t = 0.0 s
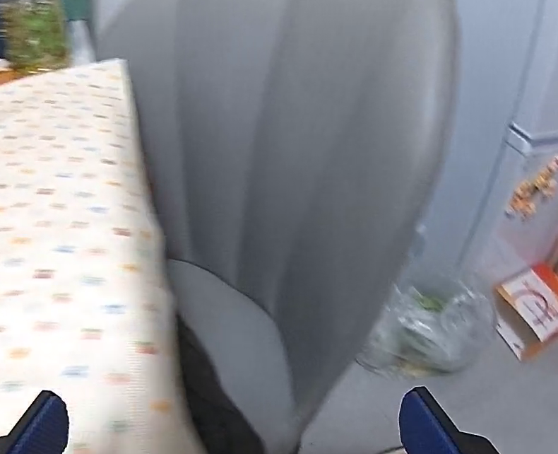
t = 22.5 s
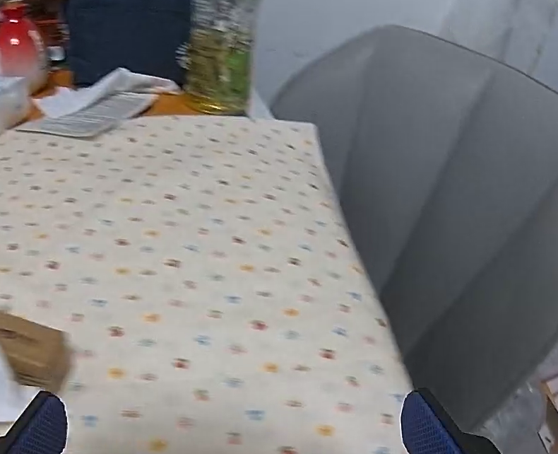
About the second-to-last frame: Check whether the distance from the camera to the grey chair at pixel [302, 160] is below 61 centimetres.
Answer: Yes
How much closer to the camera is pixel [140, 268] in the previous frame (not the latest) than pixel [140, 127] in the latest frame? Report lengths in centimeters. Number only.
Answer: 22.6
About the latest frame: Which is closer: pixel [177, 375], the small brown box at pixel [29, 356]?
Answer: small brown box at pixel [29, 356]
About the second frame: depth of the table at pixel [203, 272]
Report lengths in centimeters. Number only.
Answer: 30.2
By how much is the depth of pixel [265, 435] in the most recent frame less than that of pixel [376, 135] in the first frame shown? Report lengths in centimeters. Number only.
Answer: 15.4
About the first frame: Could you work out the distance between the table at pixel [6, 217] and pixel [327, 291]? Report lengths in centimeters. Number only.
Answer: 30.3
